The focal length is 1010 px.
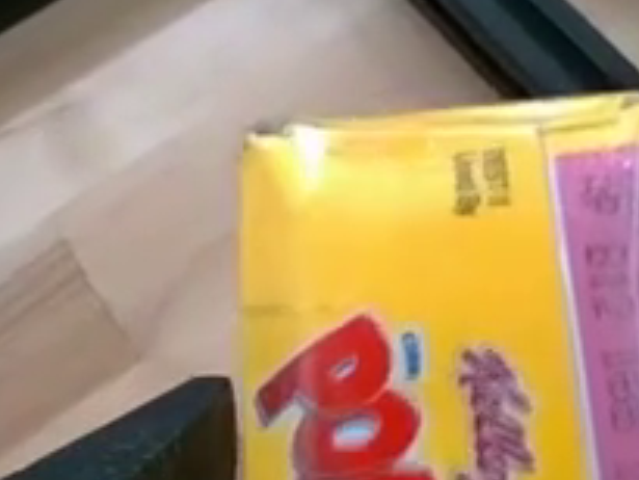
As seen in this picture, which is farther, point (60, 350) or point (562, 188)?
point (60, 350)

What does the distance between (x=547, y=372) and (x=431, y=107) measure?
0.16 meters

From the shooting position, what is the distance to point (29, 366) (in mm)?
227

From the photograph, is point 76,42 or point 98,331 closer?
point 98,331

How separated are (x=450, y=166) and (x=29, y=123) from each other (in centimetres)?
17.9

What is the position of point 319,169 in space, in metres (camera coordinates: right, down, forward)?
(0.000, -0.007, 0.097)

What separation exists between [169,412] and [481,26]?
0.16 metres

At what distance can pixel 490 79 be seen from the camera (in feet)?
0.77

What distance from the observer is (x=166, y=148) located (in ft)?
0.80

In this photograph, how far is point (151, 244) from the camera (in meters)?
0.23

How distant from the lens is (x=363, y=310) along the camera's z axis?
0.09 m

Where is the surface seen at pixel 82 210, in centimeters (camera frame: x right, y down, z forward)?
(-5.3, -0.7, 24.1)

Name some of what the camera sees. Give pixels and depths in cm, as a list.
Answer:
- yellow cereal box [475, 462]: 8.3 cm

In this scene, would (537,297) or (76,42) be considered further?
(76,42)

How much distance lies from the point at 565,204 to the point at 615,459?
24mm

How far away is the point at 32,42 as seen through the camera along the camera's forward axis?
26.3 centimetres

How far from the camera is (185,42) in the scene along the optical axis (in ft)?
0.84

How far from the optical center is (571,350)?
8.5 centimetres
